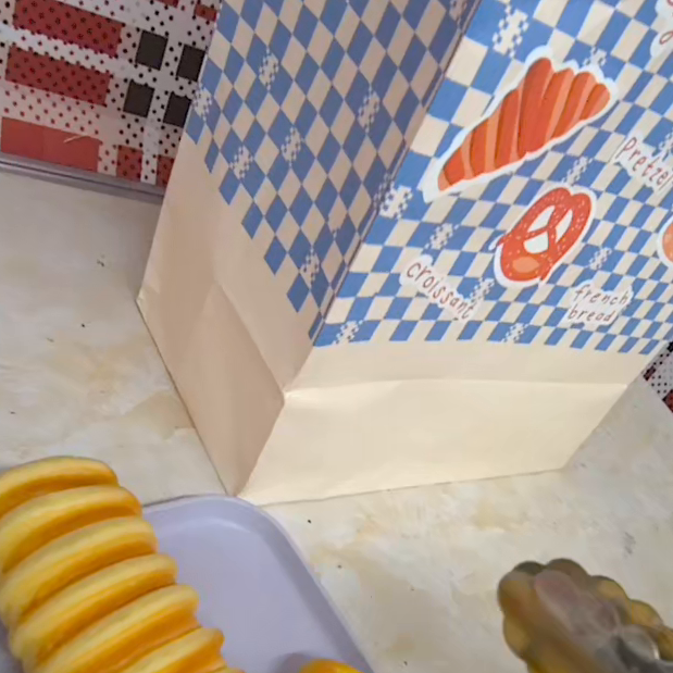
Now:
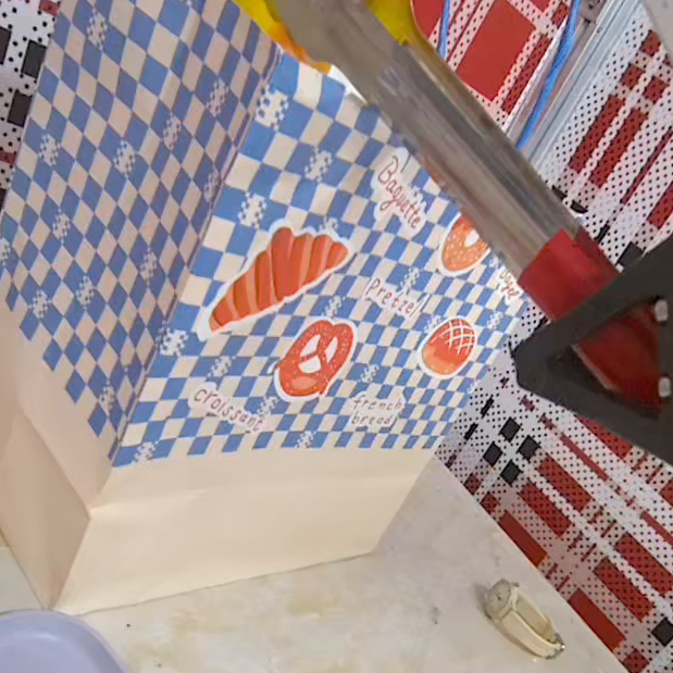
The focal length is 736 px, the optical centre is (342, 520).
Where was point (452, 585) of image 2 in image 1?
[649, 513]
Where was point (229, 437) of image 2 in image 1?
[436, 324]
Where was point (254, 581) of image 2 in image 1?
[438, 487]
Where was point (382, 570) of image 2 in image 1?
[573, 488]
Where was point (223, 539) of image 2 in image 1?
[413, 439]
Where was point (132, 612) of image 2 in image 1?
[314, 508]
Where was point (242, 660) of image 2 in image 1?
[424, 571]
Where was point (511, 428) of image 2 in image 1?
out of view
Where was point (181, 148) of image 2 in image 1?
out of view
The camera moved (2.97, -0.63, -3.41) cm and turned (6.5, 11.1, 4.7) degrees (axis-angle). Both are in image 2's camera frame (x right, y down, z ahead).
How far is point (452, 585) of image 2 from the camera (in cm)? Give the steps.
In image 1: (649, 513)
Lens distortion: small
Without the rotation = (649, 513) rotated by (-6.5, -11.1, -4.7) degrees = (495, 577)
Parallax in x = 495 - 452 = 43 px
Pixels from centre = 495 - 342 = 153 px
Depth = (focal length * move right - pixels from centre * move ahead) / parallax = (736 * 2.97 - 153 * (-3.41)) / 43 = (2185.92 - (-521.73)) / 43 = 2707.65 / 43 = 63.0 cm
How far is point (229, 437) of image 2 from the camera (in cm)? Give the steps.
In image 1: (436, 324)
Lens distortion: small, but non-square pixels can throw off triangulation
Estimated depth ≈ 37.8 cm
